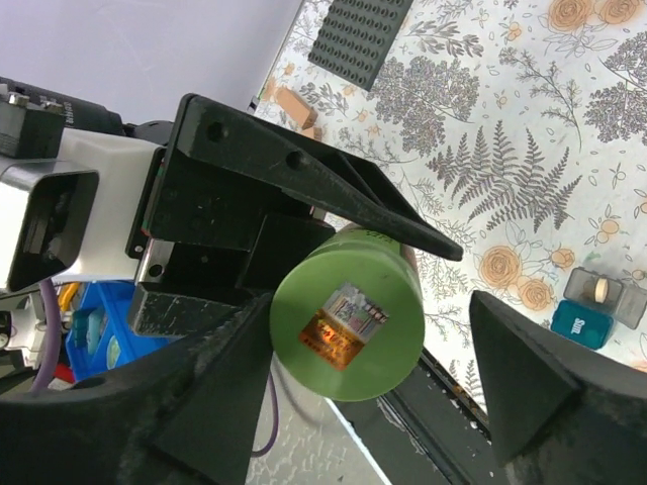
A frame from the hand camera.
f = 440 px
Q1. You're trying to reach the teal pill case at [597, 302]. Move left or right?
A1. right

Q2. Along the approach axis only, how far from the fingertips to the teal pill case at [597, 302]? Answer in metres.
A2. 0.096 metres

